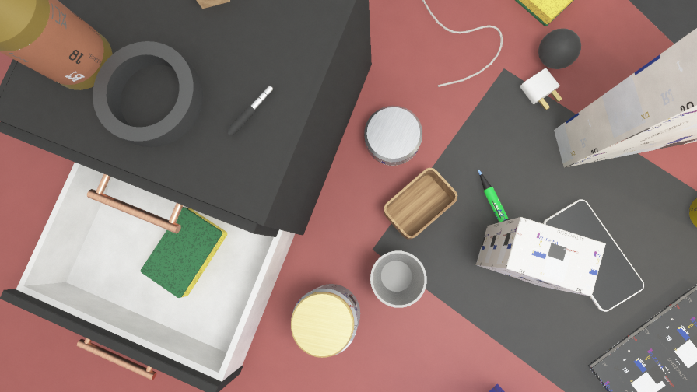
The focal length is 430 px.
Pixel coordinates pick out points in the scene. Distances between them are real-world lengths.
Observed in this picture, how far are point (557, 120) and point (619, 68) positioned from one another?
0.411 ft

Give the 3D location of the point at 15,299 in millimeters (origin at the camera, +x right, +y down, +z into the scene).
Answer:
(-433, 135, 565)

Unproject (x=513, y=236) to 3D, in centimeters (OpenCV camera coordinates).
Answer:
(18.6, 4.6, 48.9)

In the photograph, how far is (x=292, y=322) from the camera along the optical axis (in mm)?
533

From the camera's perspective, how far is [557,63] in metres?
0.626

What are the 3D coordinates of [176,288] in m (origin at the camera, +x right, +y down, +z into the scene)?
(-0.247, 0.133, 0.623)

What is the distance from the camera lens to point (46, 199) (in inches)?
27.35

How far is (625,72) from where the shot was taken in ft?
2.148

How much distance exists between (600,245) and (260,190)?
1.219 ft

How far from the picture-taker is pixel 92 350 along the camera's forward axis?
593 mm

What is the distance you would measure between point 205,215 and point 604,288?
1.922ft

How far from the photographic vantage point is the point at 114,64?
0.442 m

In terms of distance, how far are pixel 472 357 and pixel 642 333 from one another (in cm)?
22.9

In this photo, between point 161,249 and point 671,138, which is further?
point 161,249

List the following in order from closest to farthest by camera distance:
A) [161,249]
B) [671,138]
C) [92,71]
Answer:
[92,71]
[671,138]
[161,249]

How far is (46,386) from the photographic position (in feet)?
2.149

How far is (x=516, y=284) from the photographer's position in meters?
0.626

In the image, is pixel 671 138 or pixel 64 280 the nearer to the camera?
pixel 671 138

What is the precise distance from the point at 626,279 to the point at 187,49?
2.099 feet

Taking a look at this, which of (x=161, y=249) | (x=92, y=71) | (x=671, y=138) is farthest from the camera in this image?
(x=161, y=249)

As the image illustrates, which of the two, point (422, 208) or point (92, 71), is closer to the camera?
point (92, 71)

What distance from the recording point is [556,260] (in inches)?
18.79

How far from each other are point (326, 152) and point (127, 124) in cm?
24.6
